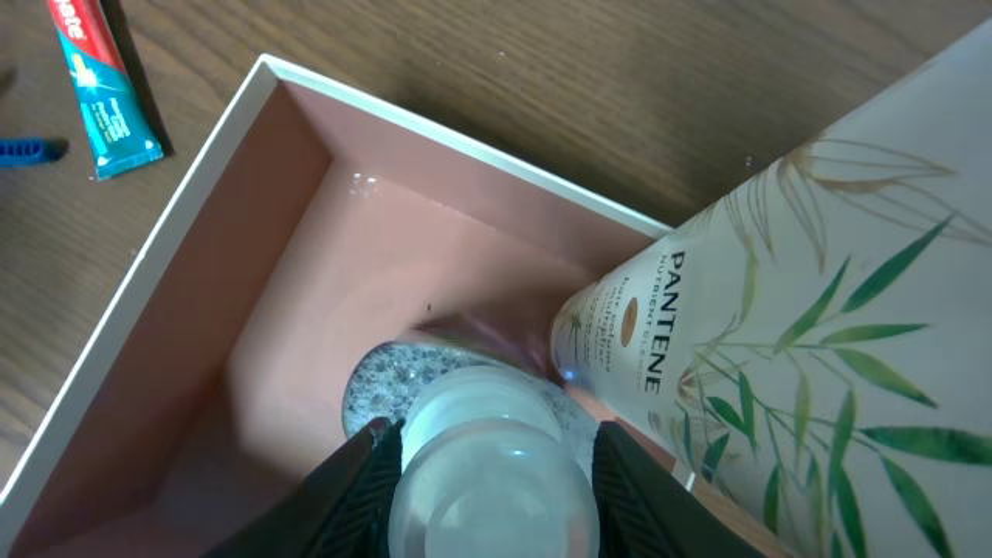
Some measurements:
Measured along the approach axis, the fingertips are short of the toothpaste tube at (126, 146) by 18.3 cm.
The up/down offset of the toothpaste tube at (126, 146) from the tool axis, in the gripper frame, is 2.7 cm up.
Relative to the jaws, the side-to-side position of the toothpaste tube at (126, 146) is 18.6 cm to the left.
